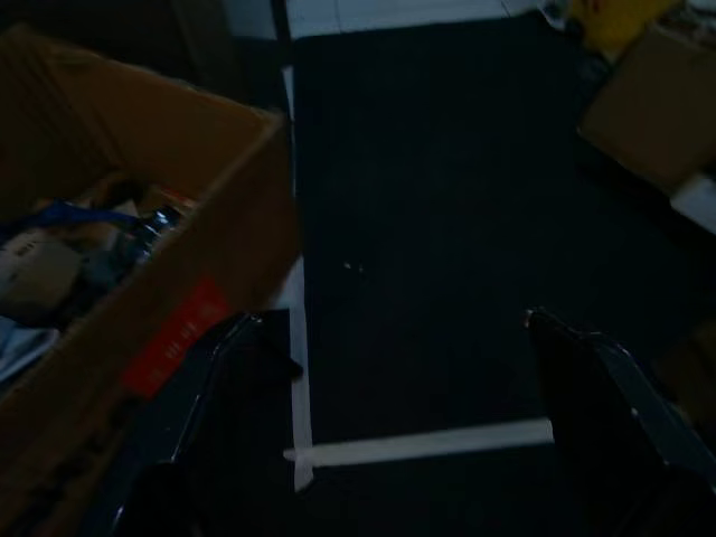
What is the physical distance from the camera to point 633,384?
0.077 metres

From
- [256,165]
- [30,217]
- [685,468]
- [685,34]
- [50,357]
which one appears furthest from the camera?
[685,34]

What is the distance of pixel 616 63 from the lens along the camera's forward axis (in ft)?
3.089

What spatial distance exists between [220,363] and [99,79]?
52.4cm

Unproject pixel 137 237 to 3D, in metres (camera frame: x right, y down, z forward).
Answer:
(-0.232, -0.030, 0.467)

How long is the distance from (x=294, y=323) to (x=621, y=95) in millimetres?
819

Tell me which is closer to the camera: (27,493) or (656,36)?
(27,493)

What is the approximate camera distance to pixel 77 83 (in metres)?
0.510

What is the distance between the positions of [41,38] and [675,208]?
108.6cm

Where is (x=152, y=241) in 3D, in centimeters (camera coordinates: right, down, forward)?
(-21.4, -2.7, 46.4)

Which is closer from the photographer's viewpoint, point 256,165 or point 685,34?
point 256,165

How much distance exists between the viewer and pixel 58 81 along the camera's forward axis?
0.529 meters

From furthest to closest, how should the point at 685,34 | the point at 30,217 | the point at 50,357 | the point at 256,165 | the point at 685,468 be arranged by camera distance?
the point at 685,34
the point at 30,217
the point at 256,165
the point at 50,357
the point at 685,468

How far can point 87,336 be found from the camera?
28.0 centimetres

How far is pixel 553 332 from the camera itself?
0.090 meters

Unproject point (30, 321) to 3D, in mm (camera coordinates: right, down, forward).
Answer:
(-294, 49, 400)

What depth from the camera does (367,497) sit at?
0.699 meters

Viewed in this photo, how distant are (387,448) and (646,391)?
715mm

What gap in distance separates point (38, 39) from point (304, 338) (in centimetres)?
57.9

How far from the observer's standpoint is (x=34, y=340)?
352 millimetres

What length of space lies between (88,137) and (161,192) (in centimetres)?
11.6

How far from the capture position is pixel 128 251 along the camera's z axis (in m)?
0.449
